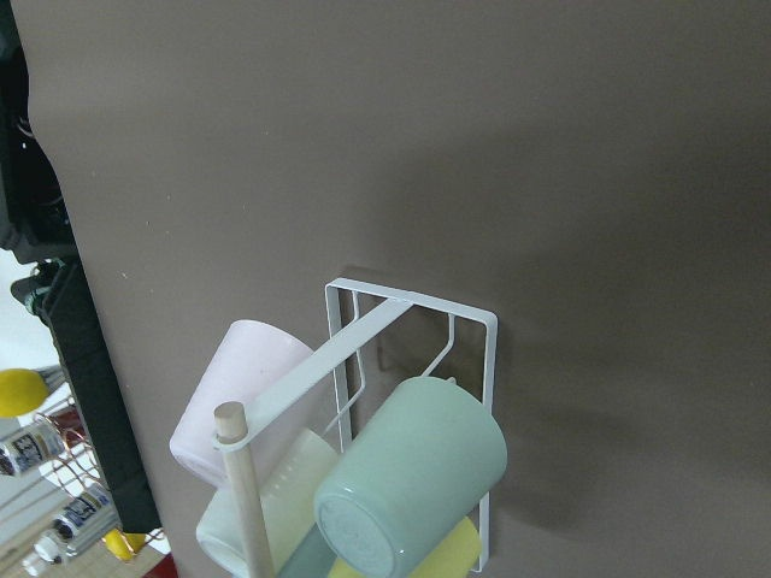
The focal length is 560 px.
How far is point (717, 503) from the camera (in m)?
0.329
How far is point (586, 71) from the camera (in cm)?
28.2
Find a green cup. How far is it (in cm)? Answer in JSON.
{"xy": [427, 456], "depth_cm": 26.3}
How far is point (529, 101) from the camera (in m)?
0.302
